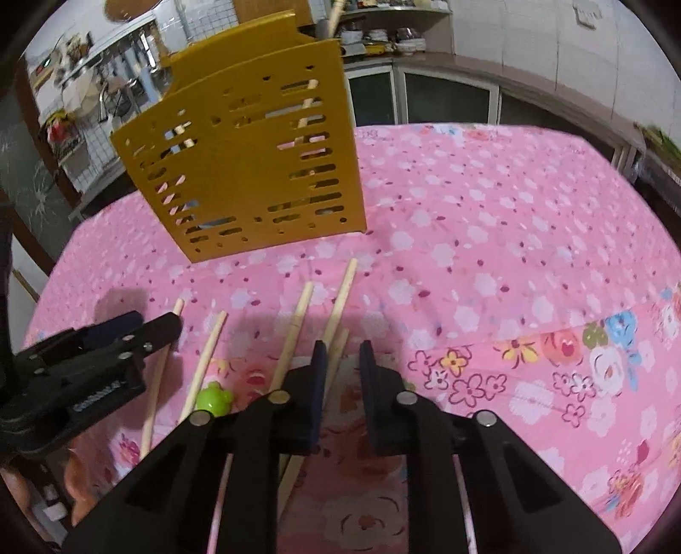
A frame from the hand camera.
range delta the point at (400, 94) minus the point at (374, 184) - 801 mm
camera depth of the point at (286, 477) - 96 mm
the point at (258, 232) depth value - 180 mm
sensor-to-point at (206, 407) distance - 112 mm
camera depth of the point at (419, 260) - 159 mm
